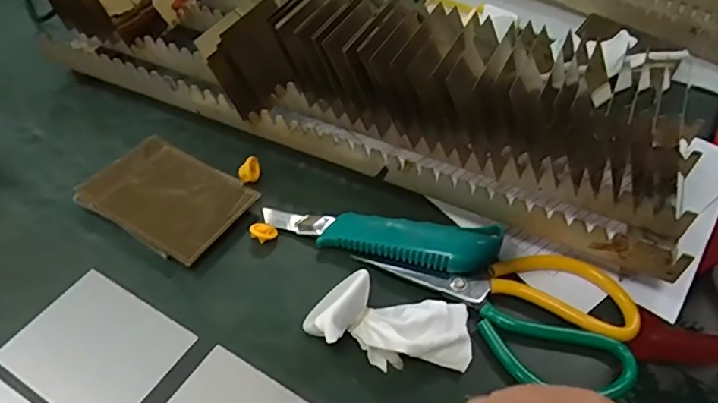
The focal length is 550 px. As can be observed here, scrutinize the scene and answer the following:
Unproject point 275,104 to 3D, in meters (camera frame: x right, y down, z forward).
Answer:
(-0.072, -0.084, 0.473)

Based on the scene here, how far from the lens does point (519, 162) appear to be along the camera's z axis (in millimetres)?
402

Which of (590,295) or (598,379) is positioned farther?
(590,295)

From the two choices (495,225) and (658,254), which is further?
(495,225)

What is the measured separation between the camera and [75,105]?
502 millimetres

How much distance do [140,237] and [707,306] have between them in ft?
3.845

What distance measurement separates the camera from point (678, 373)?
1091mm

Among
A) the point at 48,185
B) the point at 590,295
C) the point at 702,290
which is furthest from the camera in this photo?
the point at 702,290

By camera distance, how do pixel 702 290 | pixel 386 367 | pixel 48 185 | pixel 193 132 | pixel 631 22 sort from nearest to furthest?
pixel 386 367 → pixel 48 185 → pixel 193 132 → pixel 631 22 → pixel 702 290

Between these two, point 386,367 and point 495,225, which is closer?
point 386,367

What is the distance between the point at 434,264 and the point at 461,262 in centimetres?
2.0

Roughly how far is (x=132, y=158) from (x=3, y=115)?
14.6 cm

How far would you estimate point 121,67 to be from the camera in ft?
1.556

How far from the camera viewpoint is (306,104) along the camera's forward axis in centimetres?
45.9

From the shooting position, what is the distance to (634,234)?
1.327ft

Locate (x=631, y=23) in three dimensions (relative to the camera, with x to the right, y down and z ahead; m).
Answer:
(0.290, -0.189, 0.588)

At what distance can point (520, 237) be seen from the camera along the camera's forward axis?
418mm

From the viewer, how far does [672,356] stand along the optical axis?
109.3 cm

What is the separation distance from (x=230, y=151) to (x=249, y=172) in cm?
4.8

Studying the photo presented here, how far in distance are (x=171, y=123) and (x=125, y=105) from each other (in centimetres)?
5.2

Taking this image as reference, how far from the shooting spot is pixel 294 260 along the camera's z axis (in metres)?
0.400

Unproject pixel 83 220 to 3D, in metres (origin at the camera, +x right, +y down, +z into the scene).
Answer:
(-0.208, 0.014, 0.411)

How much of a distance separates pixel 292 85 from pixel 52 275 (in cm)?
23.2
